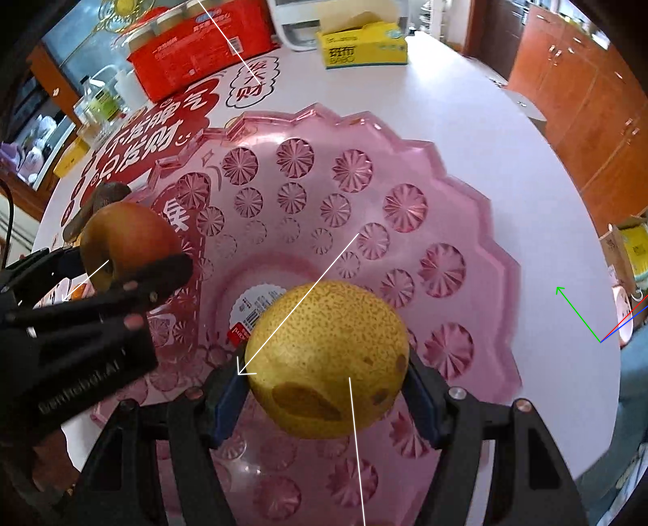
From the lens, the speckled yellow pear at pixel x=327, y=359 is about 7.7 cm away.
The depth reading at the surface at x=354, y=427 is 8.2 cm.
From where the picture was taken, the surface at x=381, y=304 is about 9.3 cm away.
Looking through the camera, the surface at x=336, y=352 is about 7.8 cm away.
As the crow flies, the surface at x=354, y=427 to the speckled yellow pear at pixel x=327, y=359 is 3.3 cm.
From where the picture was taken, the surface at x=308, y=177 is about 16.2 cm away.
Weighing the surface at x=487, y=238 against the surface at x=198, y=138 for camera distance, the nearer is the surface at x=487, y=238.
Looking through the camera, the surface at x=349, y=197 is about 15.6 cm away.
